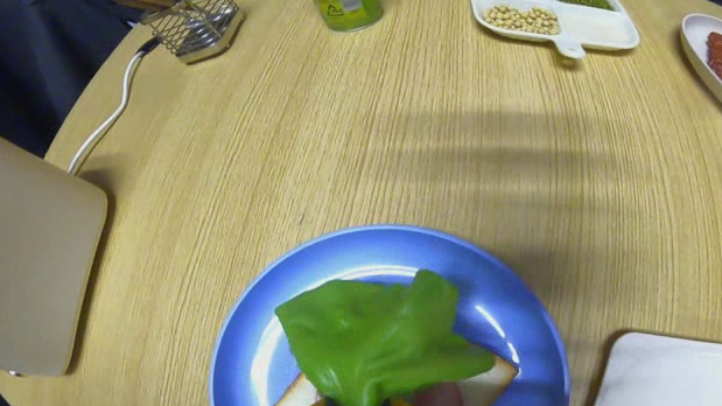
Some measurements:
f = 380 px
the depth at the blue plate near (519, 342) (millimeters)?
That's 184 mm.
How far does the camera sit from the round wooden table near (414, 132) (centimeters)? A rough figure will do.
Estimated at 29 cm.
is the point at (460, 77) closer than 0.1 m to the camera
No.
